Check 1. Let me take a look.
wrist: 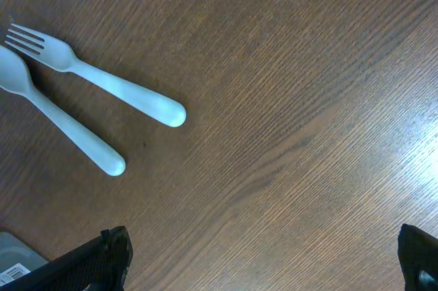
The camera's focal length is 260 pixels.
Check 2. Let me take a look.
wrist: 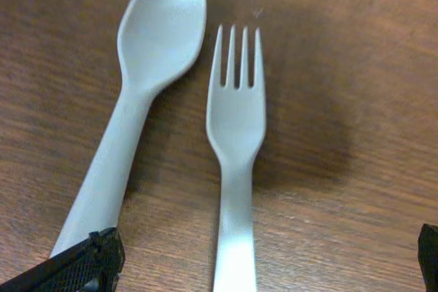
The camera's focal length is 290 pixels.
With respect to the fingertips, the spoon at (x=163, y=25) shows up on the left side of the frame.
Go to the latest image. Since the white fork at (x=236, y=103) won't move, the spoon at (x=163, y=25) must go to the right in the image to meet it.
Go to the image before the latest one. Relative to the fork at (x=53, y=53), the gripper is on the right.
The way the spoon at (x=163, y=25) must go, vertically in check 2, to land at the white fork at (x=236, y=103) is down.
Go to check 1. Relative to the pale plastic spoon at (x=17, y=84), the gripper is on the right.
